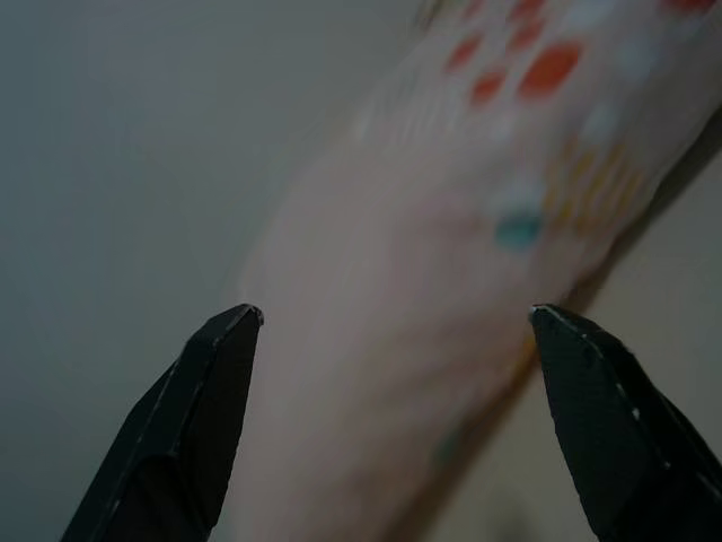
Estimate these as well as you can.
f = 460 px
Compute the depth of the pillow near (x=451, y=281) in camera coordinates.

24.5 centimeters

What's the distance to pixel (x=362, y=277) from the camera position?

26.0 centimeters

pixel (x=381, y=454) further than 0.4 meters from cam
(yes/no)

no

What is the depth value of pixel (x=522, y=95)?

25.1 centimeters

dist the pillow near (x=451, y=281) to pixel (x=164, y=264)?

75.3 centimeters

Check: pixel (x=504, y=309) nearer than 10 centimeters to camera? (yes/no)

no

